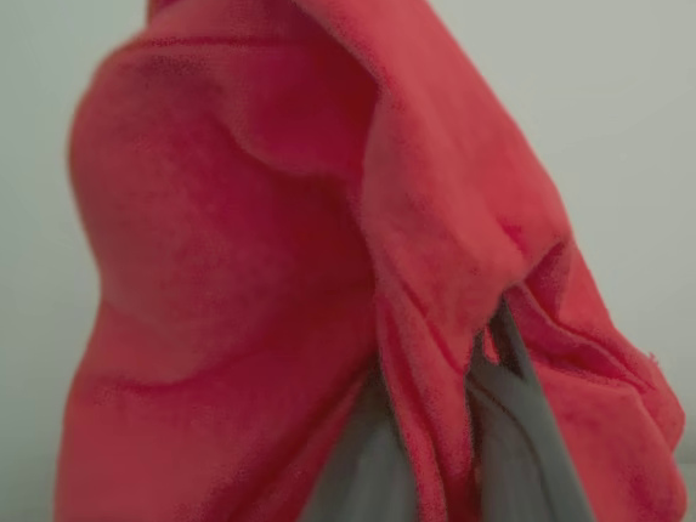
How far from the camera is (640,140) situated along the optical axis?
38.0cm

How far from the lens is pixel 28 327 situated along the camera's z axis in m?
0.37

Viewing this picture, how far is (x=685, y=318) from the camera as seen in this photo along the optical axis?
46.9 centimetres

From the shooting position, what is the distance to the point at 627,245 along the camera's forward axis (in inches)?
16.61

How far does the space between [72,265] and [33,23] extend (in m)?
0.13

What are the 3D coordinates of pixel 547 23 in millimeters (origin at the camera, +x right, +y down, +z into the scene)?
(116, -142, 333)

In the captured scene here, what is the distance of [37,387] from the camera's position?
39.3 centimetres

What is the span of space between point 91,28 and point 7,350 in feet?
0.63

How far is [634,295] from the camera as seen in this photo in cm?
44.7

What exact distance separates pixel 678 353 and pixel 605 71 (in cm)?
28.0

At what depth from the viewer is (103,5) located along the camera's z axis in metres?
0.30

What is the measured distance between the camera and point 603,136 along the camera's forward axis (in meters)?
0.37

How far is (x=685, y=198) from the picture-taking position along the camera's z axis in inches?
16.13

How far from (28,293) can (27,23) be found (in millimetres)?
146

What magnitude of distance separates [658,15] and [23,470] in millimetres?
501

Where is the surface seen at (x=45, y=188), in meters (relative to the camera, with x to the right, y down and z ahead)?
(-0.155, -0.038, 0.337)

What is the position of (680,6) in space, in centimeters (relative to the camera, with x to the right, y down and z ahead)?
(20.9, -16.3, 34.0)
